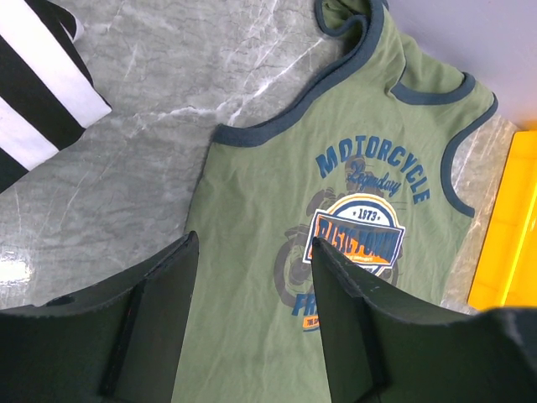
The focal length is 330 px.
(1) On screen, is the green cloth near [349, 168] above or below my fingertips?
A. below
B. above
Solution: B. above
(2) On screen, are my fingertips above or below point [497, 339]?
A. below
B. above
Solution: B. above
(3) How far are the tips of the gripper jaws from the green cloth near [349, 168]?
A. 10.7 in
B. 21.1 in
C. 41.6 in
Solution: A. 10.7 in
